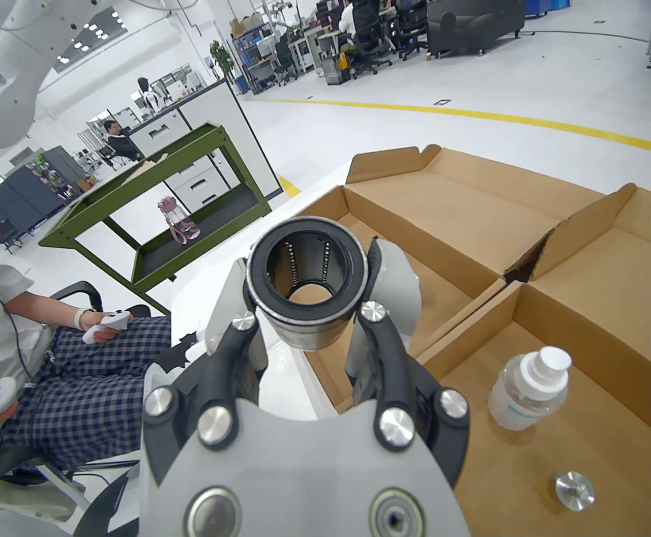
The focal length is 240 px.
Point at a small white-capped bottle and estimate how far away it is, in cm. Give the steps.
Pixel: (528, 387)
Edge pixels: (512, 357), (549, 414)
Size in pixels = sqrt((549 - 512)^2 + (414 - 357)^2) = 68 px
Actual size ≈ 4.2 cm
Depth = focal length * actual size / size in pixels = 240 * 4.2 / 68 = 14.8 cm
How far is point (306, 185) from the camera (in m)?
2.01
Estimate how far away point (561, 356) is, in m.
0.12
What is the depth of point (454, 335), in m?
0.22
